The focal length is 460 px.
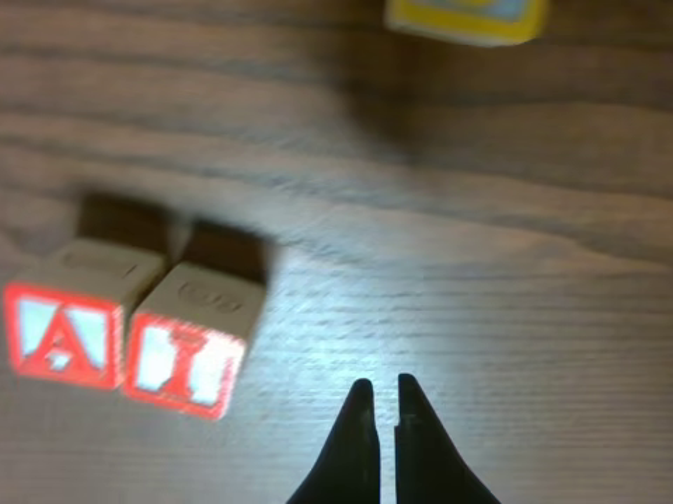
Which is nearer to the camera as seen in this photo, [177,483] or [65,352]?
[65,352]

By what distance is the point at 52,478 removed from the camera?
194mm

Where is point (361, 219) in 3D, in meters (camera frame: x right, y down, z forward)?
(0.008, -0.010, 0.139)

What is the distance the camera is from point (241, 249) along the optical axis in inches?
5.75

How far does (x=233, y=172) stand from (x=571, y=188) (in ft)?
0.329

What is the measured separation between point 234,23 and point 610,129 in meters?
0.107

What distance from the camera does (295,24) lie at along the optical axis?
119 millimetres

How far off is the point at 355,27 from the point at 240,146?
46 mm

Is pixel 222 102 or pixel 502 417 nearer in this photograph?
pixel 222 102

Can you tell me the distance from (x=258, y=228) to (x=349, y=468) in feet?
0.303

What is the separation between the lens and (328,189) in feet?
0.446

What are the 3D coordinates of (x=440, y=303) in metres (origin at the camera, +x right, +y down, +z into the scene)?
(0.035, 0.017, 0.148)

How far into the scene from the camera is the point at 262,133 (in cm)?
13.1

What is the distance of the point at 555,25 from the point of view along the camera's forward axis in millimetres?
113

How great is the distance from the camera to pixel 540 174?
0.129 metres

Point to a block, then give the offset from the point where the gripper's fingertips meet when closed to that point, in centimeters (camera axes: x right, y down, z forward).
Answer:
[65,336], offset (-8.0, -1.2, 3.2)

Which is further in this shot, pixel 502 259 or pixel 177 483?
pixel 177 483

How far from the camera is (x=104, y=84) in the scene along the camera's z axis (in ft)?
0.424
